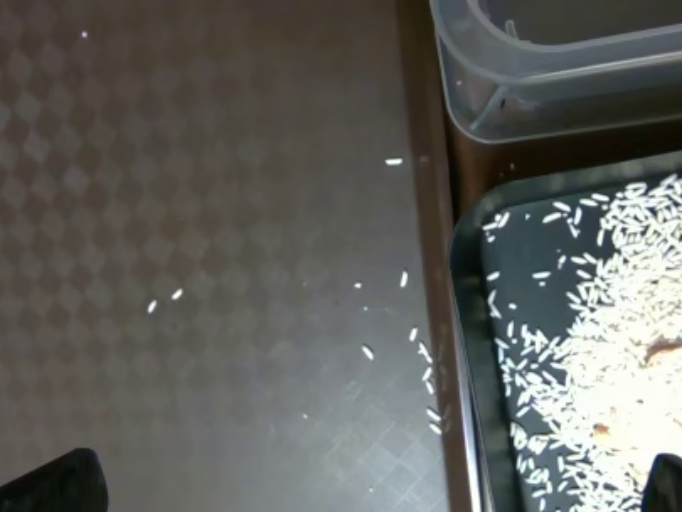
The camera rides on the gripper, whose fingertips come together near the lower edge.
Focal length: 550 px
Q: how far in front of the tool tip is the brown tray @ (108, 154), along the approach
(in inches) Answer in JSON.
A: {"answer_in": 6.9}
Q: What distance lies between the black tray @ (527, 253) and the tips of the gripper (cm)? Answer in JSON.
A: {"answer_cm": 14.4}
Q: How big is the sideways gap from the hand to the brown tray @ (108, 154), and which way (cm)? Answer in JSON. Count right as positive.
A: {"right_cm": -11.6}
